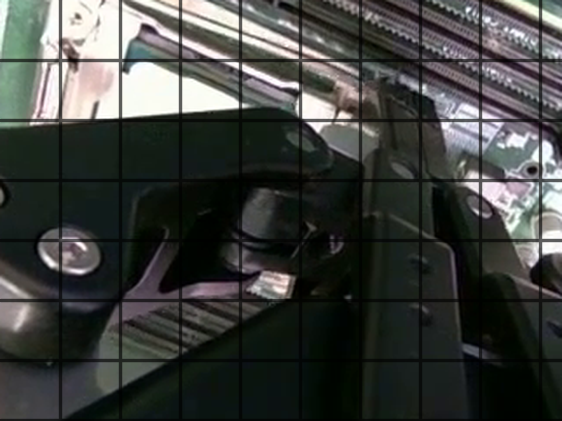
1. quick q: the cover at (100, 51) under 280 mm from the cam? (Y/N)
Y
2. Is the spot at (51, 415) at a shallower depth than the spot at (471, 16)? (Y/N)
Y
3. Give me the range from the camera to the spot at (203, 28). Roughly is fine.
159 mm
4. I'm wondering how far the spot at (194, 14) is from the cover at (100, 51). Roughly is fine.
24 mm
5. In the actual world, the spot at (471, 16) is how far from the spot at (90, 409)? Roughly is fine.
115 mm
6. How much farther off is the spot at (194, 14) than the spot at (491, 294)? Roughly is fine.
56 mm
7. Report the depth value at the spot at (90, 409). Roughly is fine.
68 mm
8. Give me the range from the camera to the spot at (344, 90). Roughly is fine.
161 mm
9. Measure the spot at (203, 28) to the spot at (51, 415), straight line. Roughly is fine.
107 mm
